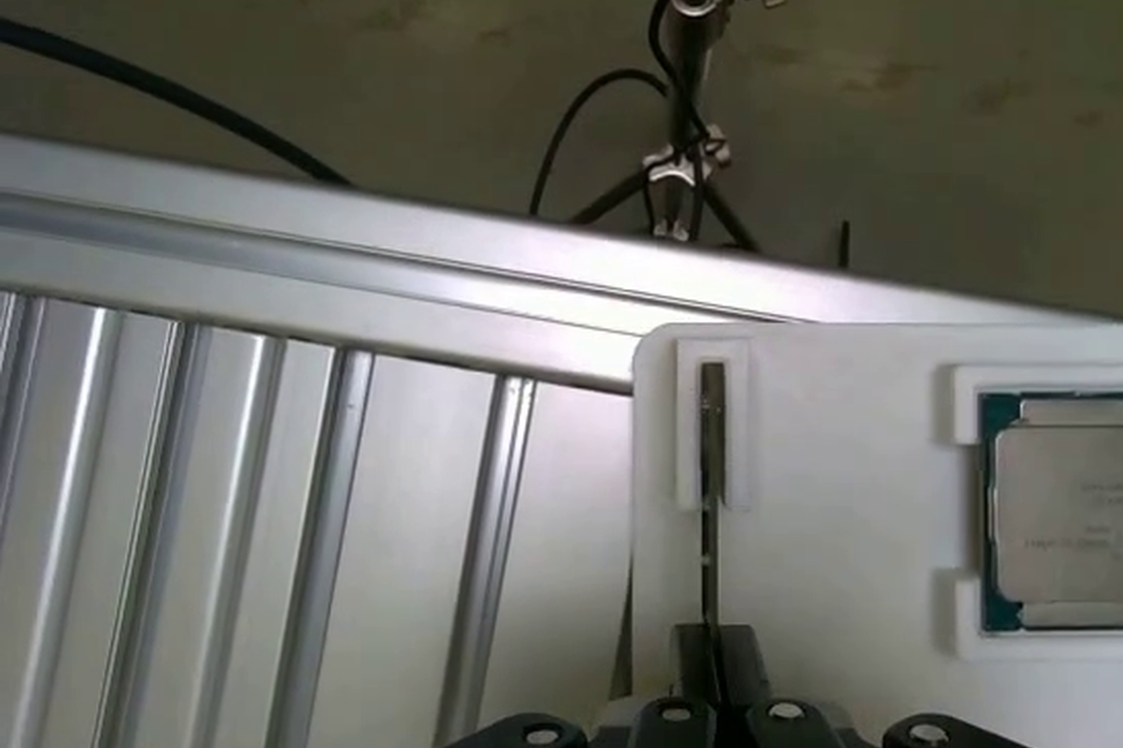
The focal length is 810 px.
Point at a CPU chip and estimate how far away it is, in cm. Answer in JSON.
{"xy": [1082, 471], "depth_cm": 17.5}
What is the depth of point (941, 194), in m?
1.070
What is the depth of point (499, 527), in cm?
19.5
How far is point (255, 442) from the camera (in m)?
0.195
